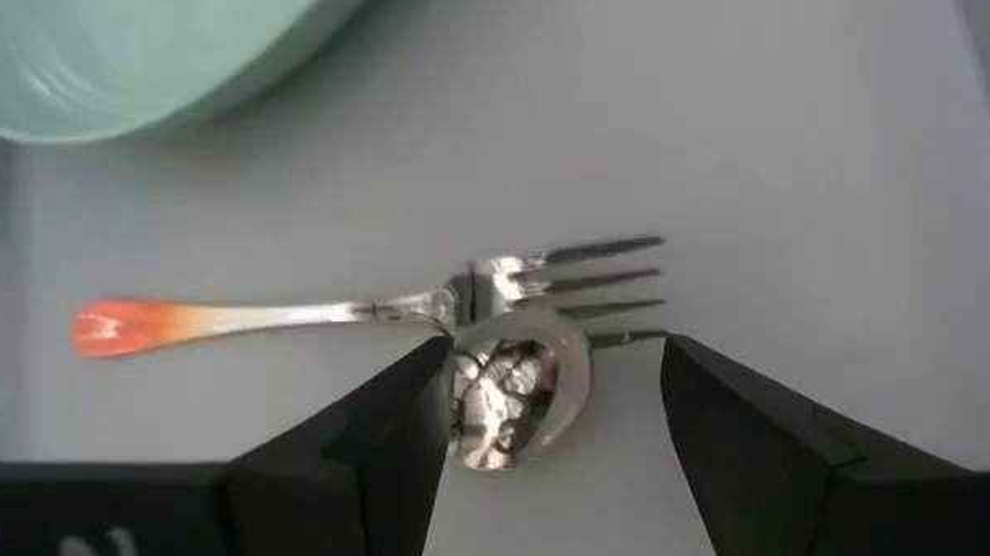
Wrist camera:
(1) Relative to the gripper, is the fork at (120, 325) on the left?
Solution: yep
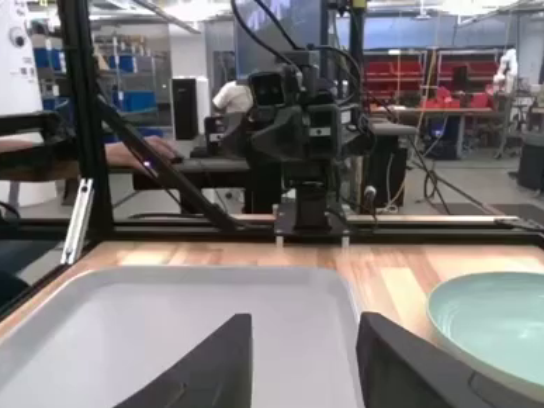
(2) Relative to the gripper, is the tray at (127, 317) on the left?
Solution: yep
